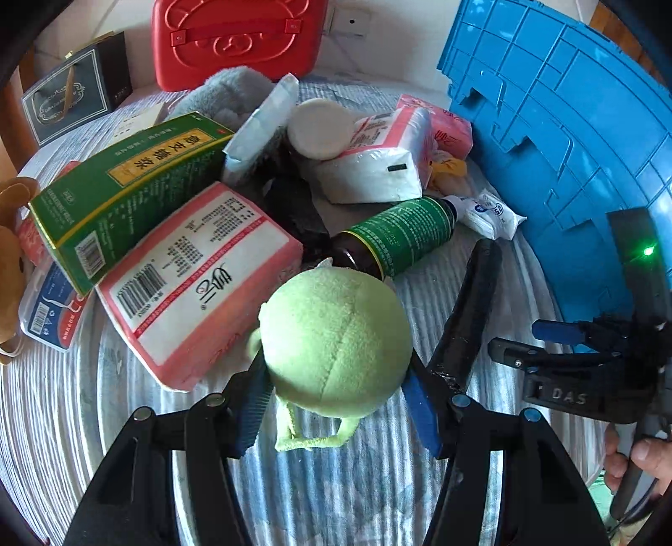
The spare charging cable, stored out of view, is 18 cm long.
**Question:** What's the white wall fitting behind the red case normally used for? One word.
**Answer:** Power

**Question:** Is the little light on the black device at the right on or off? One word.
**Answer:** On

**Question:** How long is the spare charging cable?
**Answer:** The spare charging cable is 18 cm long.

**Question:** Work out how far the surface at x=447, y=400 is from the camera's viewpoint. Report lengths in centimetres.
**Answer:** 7.5

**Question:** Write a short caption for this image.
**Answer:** A gripper holds a round green plush over a cluttered striped cloth.

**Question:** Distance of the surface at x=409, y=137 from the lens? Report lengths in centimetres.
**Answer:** 17.3

